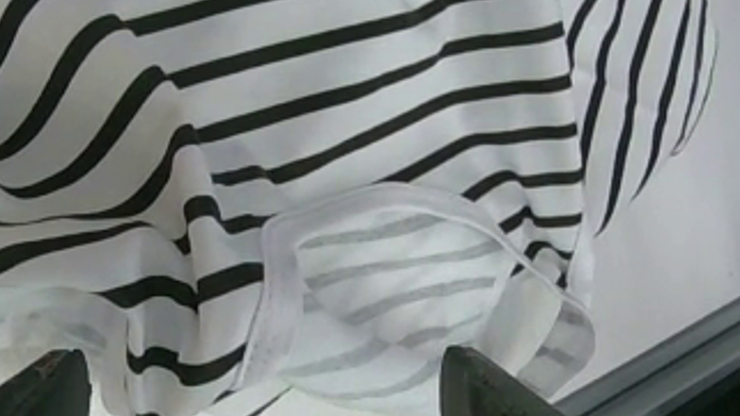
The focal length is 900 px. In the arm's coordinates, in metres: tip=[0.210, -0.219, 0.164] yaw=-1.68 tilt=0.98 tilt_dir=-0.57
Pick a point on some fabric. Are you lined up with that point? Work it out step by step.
Fabric: at (247, 72)
Spot straight below the gripper: (81, 321)
Error right in the image: about 0.067 m
Error up in the image: about 0.070 m
Image right, in the arm's axes = (cos(yaw), sin(yaw)) = (cos(-1.68), sin(-1.68)) = (-0.109, -0.994)
Image up, in the arm's axes = (-sin(yaw), cos(yaw)) = (0.994, -0.109)
Move = error right * image right + error up * image up = 0.067 * (-0.109, -0.994) + 0.070 * (0.994, -0.109) = (0.062, -0.074) m
Goal = tip + move = (0.210, -0.219) + (0.062, -0.074) = (0.272, -0.293) m
Length of the move = sqrt(0.062^2 + (-0.074)^2) = 0.097 m
Lined up (within 0.02 m)? 0.097 >= 0.02, so no
